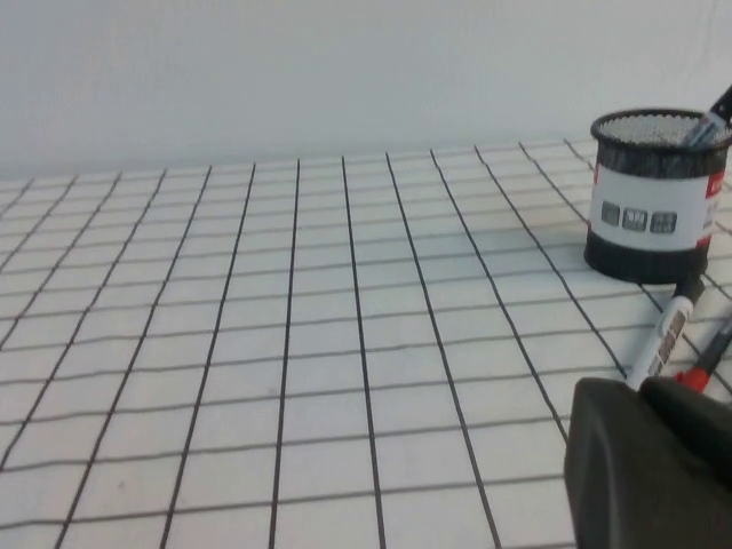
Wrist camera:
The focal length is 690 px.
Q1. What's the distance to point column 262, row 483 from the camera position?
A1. 33.7 centimeters

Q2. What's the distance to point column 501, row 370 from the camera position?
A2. 40.3 centimeters

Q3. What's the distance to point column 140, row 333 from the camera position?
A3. 47.0 centimeters

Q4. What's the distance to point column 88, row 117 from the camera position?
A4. 75.4 centimeters

